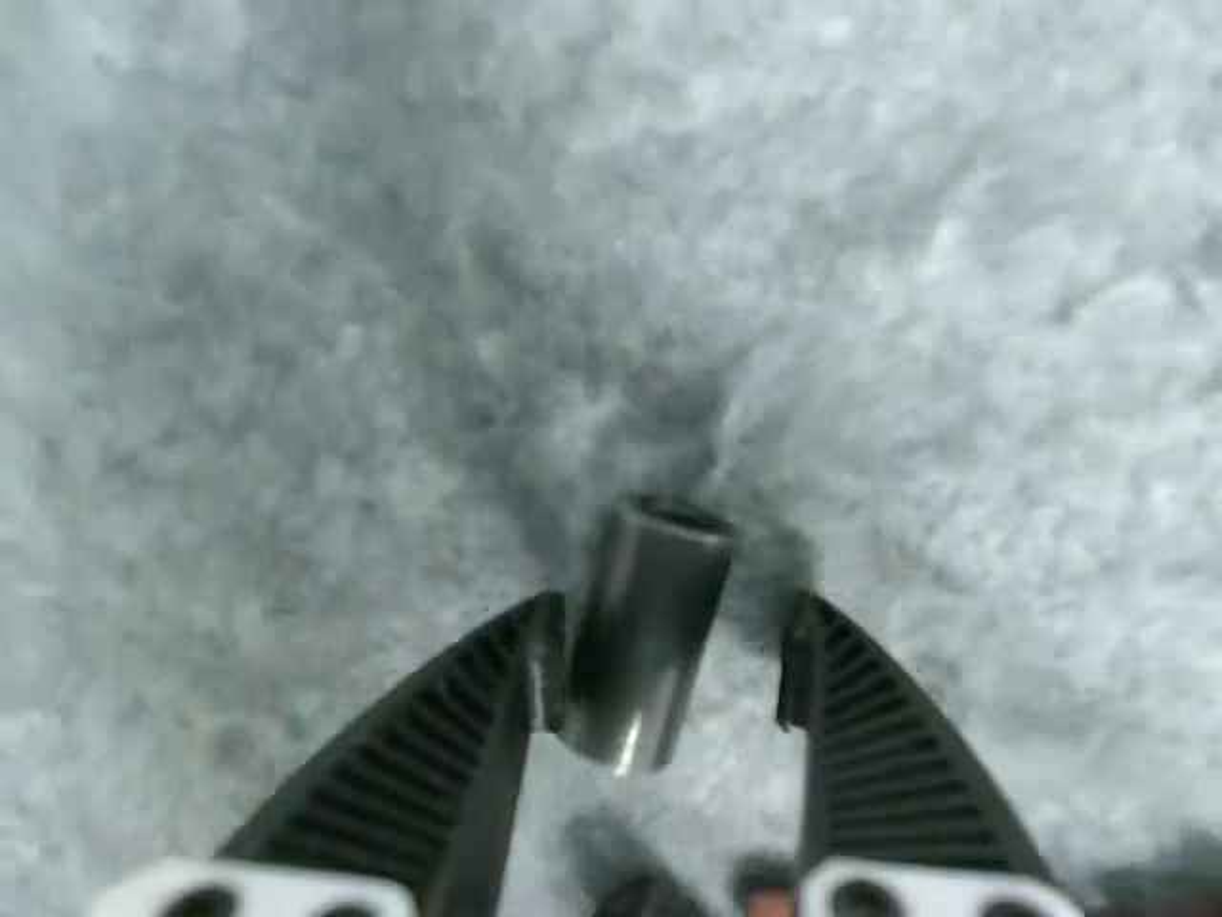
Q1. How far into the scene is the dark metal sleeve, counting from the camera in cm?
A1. Around 11.7 centimetres.

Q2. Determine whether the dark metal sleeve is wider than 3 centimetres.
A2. No.

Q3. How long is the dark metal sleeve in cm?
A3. Around 3.9 centimetres.

